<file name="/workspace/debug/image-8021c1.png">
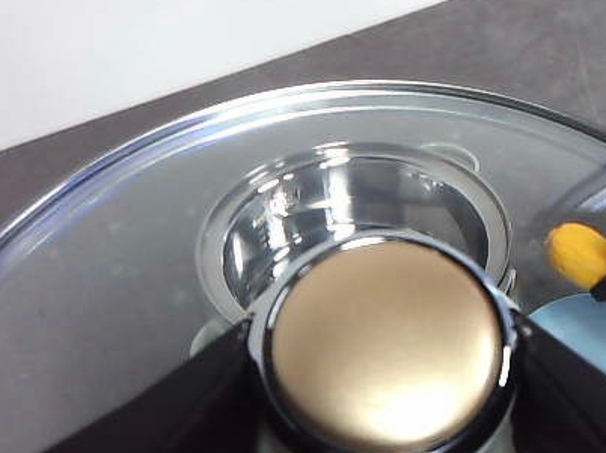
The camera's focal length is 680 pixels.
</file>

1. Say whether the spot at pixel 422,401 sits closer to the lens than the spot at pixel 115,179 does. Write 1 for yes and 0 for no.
1
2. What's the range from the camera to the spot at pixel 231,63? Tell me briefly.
96.2 cm, roughly.
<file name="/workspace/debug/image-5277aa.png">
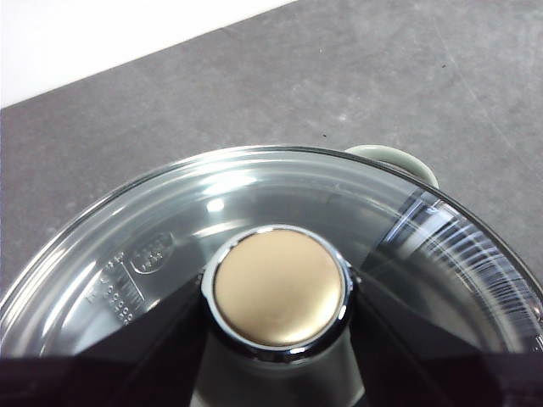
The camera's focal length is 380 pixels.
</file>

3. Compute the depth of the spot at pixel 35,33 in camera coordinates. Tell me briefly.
46.5 cm.
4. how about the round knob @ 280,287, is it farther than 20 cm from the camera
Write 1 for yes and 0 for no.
0
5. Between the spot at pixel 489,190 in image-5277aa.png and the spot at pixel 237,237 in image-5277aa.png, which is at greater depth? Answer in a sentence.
The farther one is the spot at pixel 489,190 in image-5277aa.png.
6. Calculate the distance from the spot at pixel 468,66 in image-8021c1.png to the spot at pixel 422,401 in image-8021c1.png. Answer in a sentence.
I get 87.0 cm.
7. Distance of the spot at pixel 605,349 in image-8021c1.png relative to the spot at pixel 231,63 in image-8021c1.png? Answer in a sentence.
It's about 64.7 cm.
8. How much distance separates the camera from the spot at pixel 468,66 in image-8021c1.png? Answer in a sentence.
It's roughly 90.4 cm from the lens.
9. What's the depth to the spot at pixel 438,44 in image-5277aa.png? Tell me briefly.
Roughly 56.5 cm.
